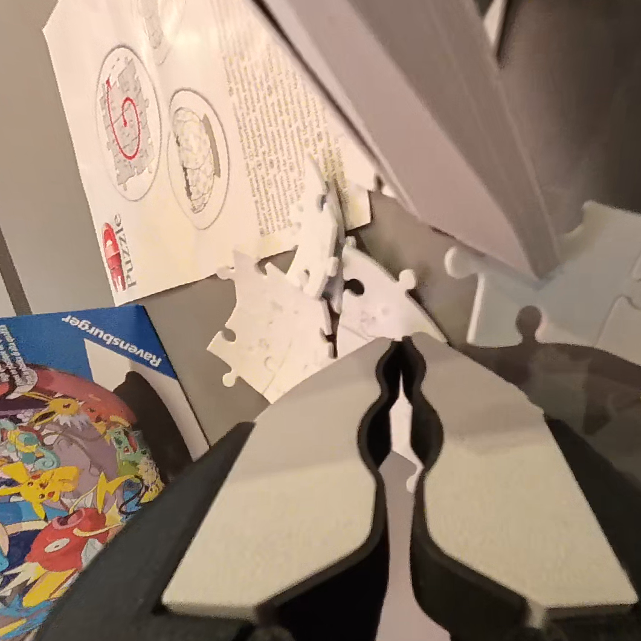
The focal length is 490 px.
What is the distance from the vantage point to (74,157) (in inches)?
12.42

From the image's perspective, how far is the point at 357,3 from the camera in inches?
1.99

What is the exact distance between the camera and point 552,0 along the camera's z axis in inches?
4.08

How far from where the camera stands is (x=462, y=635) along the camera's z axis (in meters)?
0.065

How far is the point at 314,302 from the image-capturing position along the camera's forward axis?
165 mm

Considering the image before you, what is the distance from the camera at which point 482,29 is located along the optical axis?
54 mm

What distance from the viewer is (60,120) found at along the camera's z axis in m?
0.321

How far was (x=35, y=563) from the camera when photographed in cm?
19.5

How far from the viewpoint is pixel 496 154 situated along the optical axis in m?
0.063
